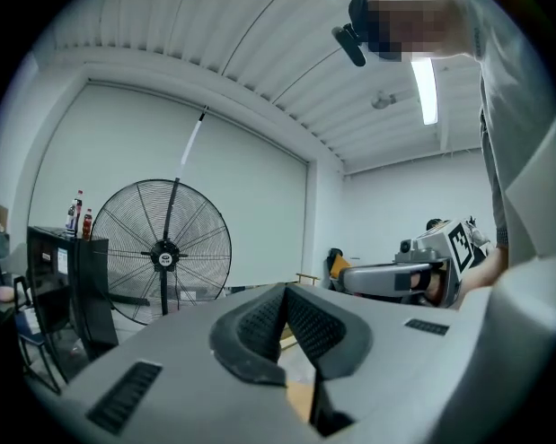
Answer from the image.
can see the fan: true
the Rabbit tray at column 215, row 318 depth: not found
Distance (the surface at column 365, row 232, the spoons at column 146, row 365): no spoons visible
